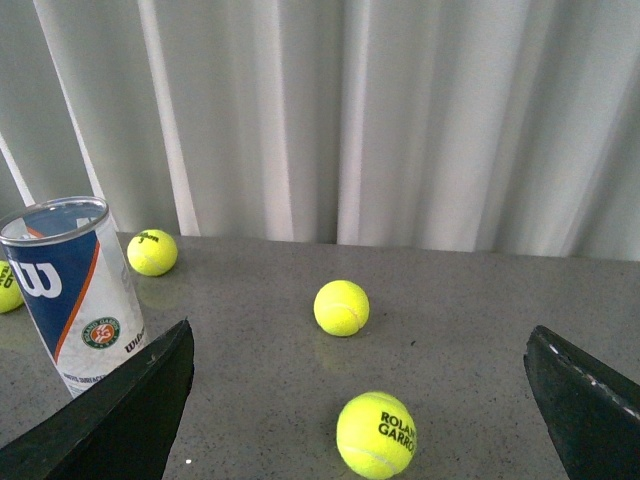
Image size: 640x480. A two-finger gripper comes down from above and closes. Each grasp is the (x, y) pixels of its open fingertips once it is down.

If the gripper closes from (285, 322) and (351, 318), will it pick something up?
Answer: No

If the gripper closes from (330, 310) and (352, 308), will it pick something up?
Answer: No

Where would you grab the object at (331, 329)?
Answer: [[310, 313], [371, 307]]

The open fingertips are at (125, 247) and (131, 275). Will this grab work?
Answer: No

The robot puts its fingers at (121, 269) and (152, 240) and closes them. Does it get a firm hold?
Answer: Yes

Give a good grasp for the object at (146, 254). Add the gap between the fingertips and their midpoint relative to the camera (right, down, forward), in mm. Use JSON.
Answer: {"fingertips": [[120, 258], [182, 246]], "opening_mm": 88, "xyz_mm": [-251, 11, 594]}

